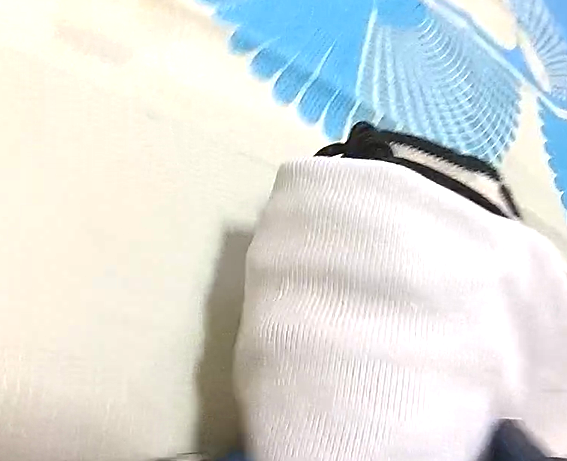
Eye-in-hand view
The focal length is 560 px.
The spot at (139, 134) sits 17.0 cm from the camera.
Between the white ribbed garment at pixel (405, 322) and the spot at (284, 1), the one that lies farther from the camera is the spot at (284, 1).
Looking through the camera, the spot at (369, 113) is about 24.8 cm away.
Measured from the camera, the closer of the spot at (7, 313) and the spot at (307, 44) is the spot at (7, 313).
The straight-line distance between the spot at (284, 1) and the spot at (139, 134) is 11.1 cm.
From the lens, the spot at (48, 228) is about 14.1 cm away.
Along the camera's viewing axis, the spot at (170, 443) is 14.1 cm out.
